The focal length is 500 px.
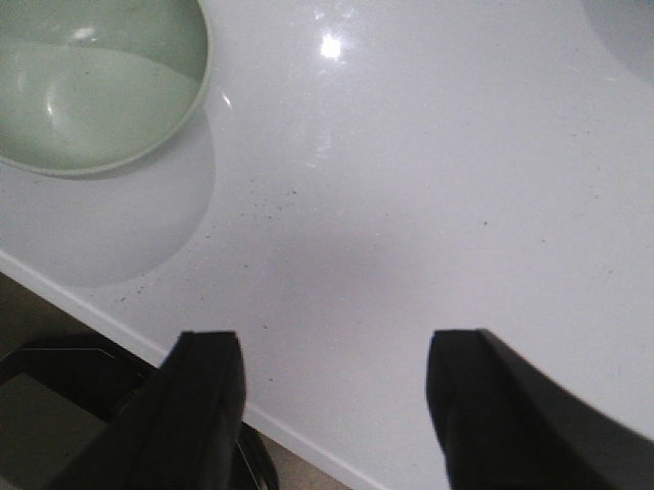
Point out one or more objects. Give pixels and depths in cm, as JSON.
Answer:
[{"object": "green bowl", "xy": [93, 83], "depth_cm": 29.7}]

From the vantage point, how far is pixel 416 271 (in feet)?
0.984

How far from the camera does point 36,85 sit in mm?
287

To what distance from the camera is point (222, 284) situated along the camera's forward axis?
0.290m

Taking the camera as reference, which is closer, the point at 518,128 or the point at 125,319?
the point at 125,319

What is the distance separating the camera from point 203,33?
0.261 m

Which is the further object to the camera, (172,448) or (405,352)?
(405,352)

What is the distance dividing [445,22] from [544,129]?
0.096 meters

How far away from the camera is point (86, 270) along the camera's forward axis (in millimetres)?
286

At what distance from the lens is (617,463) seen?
0.067 meters

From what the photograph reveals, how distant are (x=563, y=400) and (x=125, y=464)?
6.9 cm

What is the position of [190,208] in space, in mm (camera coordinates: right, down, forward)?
(-78, -14, 297)

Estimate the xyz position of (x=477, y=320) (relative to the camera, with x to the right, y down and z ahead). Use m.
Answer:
(0.090, 0.051, 0.296)

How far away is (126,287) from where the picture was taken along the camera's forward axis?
0.285 meters

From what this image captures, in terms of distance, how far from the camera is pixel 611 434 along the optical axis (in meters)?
0.074

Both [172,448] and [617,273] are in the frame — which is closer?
[172,448]

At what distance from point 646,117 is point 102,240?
0.351 metres
